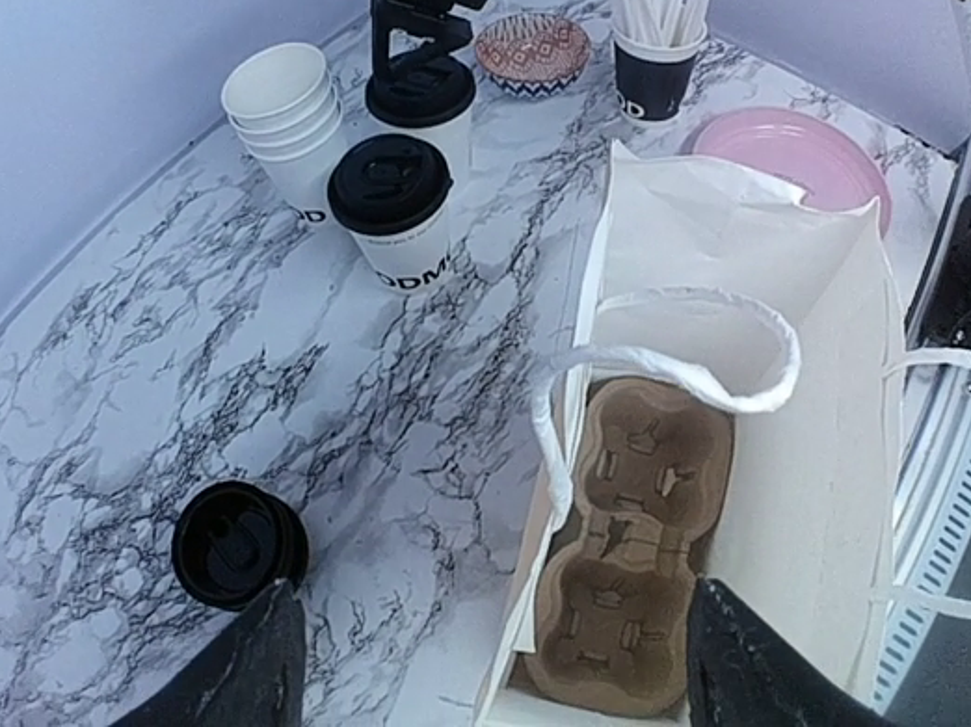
Is the black lid near (391, 183) beyond where the jaws end up after a 17 centimetres advance along their pointing direction? Answer yes or no. Answer: Yes
Is the black lid near (391, 183) to your left, gripper-wise? Answer yes or no. Answer: Yes
